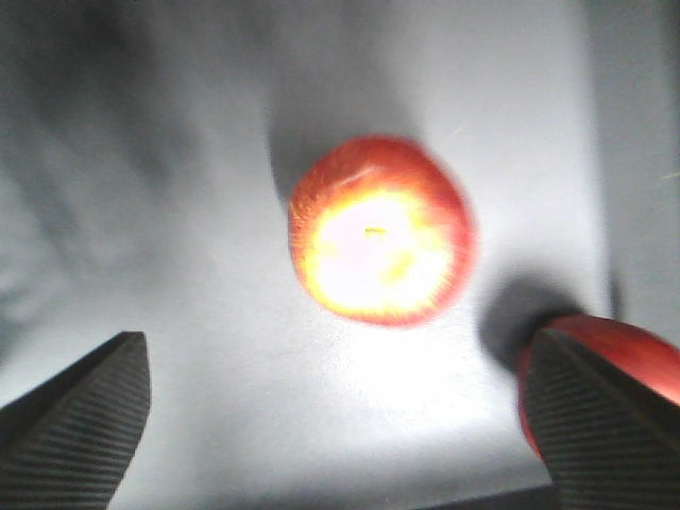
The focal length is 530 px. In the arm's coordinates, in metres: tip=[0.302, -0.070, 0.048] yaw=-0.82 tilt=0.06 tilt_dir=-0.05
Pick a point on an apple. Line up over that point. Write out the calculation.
Apple: at (380, 233)
Spot straight below the gripper: (327, 266)
Offset right in the picture: about 0.017 m
Offset up in the picture: about 0.013 m
Picture right, in the arm's axes = (cos(yaw), sin(yaw)) = (cos(-0.82), sin(-0.82)) = (0.682, -0.731)
Picture up, in the arm's axes = (-sin(yaw), cos(yaw)) = (0.731, 0.682)
Move = offset right * picture right + offset up * picture up = 0.017 * (0.682, -0.731) + 0.013 * (0.731, 0.682) = (0.021, -0.004) m
New position = tip + move = (0.302, -0.070) + (0.021, -0.004) = (0.323, -0.074) m
Length of the move = sqrt(0.021^2 + (-0.004)^2) = 0.021 m
Lined up before the move (within 0.02 m)? 0.021 >= 0.02, so no
